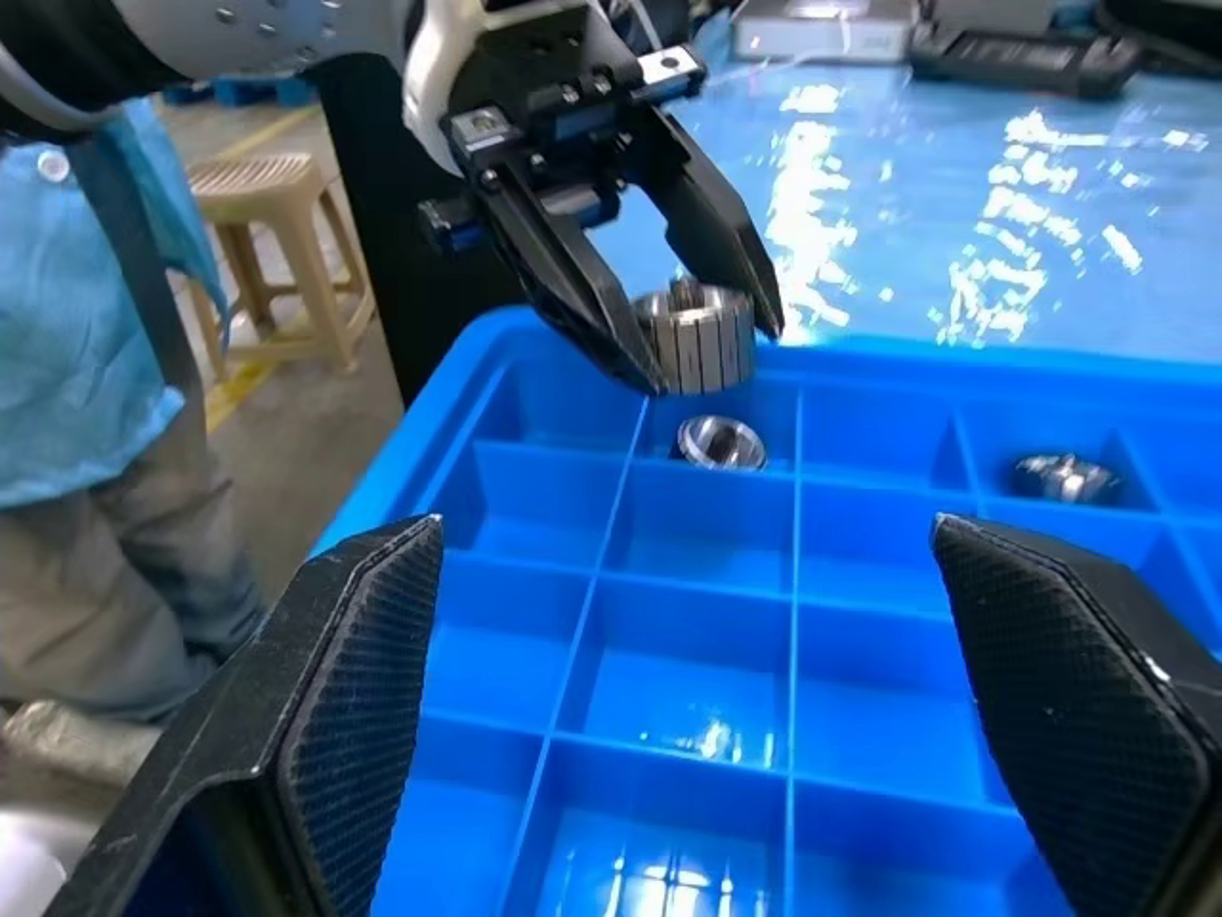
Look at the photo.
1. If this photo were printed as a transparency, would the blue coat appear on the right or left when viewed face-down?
Right.
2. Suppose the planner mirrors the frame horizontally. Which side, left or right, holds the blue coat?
Right.
